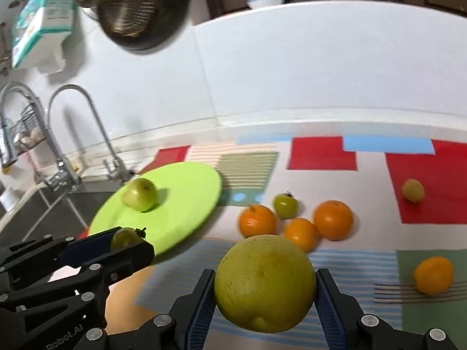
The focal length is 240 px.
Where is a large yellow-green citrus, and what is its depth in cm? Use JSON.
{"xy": [264, 283], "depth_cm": 9.4}
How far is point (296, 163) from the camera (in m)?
0.37
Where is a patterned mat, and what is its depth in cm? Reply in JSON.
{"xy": [458, 311], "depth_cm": 14.7}
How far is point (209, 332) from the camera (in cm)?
18.6
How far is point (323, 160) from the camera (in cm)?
35.9
